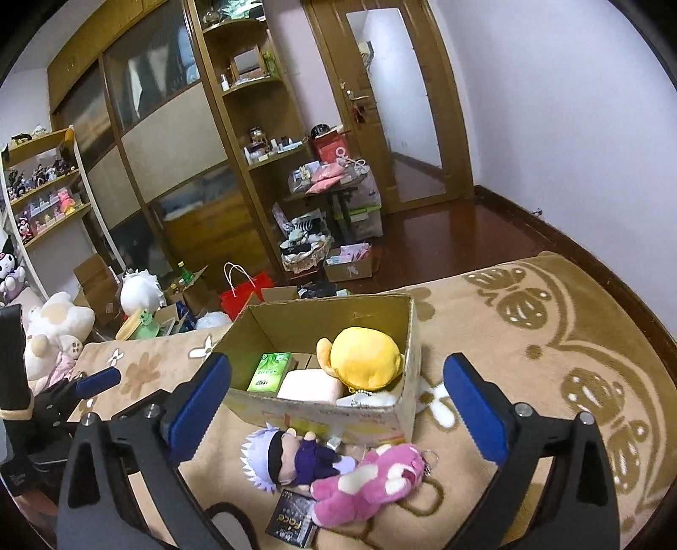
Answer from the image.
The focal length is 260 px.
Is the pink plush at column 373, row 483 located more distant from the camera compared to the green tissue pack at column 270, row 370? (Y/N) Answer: N
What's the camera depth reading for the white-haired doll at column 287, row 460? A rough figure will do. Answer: 0.23 m
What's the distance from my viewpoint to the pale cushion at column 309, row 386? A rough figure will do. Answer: 0.29 m
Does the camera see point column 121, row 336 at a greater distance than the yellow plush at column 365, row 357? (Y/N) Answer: Y
